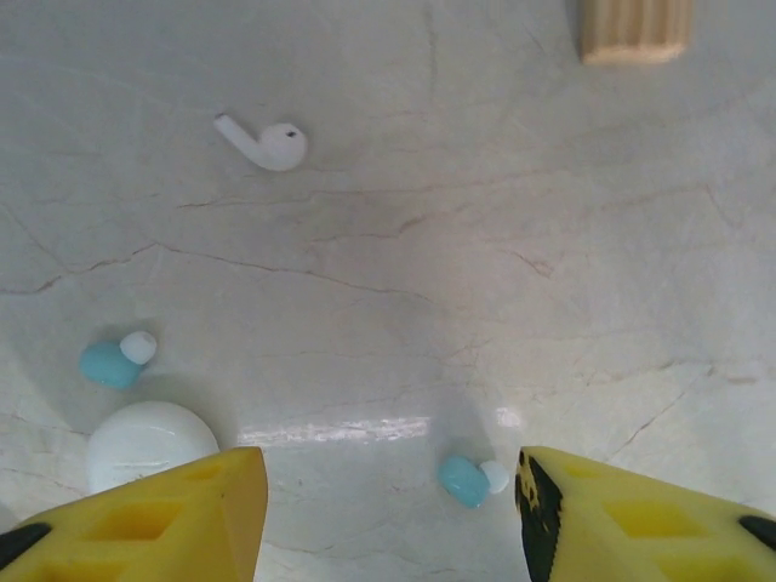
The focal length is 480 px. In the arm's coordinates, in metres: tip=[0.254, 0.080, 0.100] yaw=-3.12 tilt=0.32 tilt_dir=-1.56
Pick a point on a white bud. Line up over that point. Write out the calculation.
White bud: at (269, 144)
Going straight down, the gripper lands at: (387, 351)
Error right in the picture ~ -0.039 m
Error up in the picture ~ 0.076 m
Picture right, in the arm's axes = (cos(yaw), sin(yaw)) = (cos(-3.12), sin(-3.12)) = (-1.000, -0.022)
Picture up, in the arm's axes = (-sin(yaw), cos(yaw)) = (0.022, -1.000)
Move = error right * picture right + error up * picture up = -0.039 * (-1.000, -0.022) + 0.076 * (0.022, -1.000) = (0.041, -0.075) m
Goal = tip + move = (0.254, 0.080) + (0.041, -0.075) = (0.295, 0.005) m
Length of the move = sqrt(0.041**2 + (-0.075)**2) = 0.085 m
Lined up already (within 0.02 m)? 0.085 >= 0.02, so no
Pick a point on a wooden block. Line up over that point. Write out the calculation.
Wooden block: at (633, 29)
Going straight down, the gripper lands at: (387, 351)
Error right in the picture ~ 0.078 m
Error up in the picture ~ 0.108 m
Picture right, in the arm's axes = (cos(yaw), sin(yaw)) = (cos(-3.12), sin(-3.12)) = (-1.000, -0.022)
Picture up, in the arm's axes = (-sin(yaw), cos(yaw)) = (0.022, -1.000)
Move = error right * picture right + error up * picture up = 0.078 * (-1.000, -0.022) + 0.108 * (0.022, -1.000) = (-0.076, -0.110) m
Goal = tip + move = (0.254, 0.080) + (-0.076, -0.110) = (0.178, -0.030) m
Length of the move = sqrt((-0.076)**2 + (-0.110)**2) = 0.134 m
Lined up already (within 0.02 m)? 0.134 >= 0.02, so no
